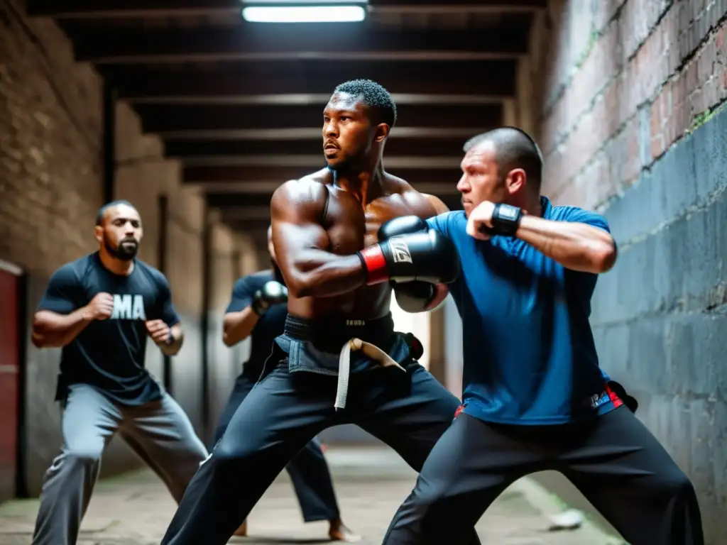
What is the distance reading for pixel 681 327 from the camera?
3846 mm

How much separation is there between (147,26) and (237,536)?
449 cm

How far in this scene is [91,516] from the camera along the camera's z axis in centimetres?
610

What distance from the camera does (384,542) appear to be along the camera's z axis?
2555mm

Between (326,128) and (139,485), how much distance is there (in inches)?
236

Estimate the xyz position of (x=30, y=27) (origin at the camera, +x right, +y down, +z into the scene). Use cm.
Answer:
(-245, -181, 716)

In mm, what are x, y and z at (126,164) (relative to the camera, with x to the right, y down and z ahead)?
(-2413, -1093, 9875)

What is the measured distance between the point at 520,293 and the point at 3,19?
17.3 ft

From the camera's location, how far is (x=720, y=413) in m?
3.46

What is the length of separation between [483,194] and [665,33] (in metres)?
1.80

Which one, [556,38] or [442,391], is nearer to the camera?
[442,391]

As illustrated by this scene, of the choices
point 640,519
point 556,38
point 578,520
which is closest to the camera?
point 640,519

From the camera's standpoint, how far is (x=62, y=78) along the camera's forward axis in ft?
26.0

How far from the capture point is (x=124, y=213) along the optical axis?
4645 mm

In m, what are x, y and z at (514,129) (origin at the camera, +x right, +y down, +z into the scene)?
(0.42, -0.39, 2.68)

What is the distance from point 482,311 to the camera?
8.42 ft

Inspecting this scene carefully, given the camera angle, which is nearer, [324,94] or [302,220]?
[302,220]

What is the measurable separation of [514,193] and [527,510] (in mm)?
4074

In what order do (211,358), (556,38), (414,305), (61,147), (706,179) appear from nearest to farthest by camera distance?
(414,305)
(706,179)
(556,38)
(61,147)
(211,358)

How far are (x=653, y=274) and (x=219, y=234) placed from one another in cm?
1357

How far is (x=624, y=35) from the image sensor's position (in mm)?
4688

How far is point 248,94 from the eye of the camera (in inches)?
353

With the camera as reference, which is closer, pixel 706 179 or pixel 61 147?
pixel 706 179
